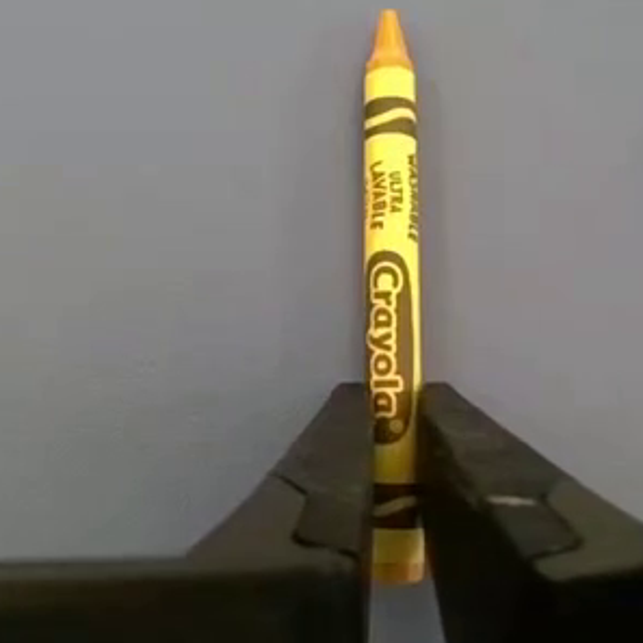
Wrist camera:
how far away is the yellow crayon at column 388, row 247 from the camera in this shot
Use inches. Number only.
4.2
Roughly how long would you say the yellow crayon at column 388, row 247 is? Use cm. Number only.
9.1
